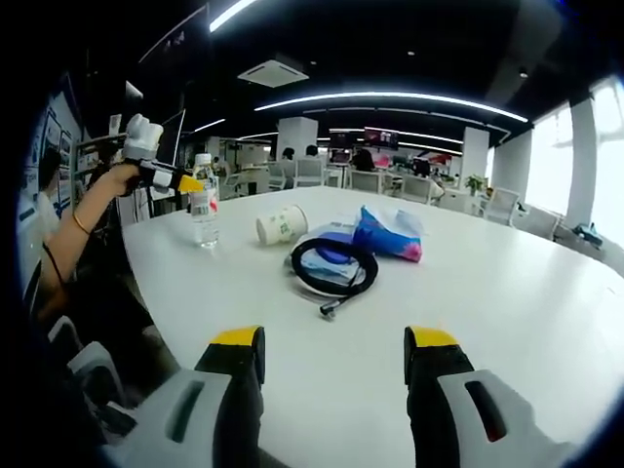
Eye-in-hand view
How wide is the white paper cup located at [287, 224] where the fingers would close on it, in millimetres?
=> 62
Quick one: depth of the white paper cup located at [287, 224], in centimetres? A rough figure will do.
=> 40
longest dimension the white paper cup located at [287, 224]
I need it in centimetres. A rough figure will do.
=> 10
